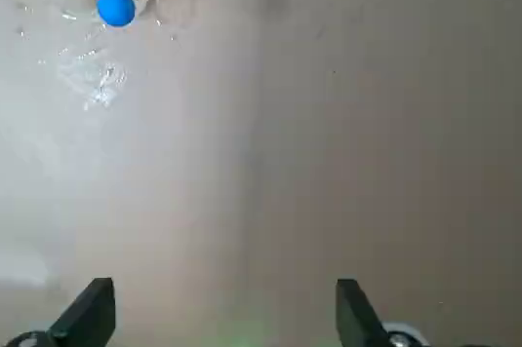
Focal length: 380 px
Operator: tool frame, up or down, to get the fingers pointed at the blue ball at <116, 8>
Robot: up
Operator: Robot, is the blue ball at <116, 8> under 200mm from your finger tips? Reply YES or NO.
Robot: NO
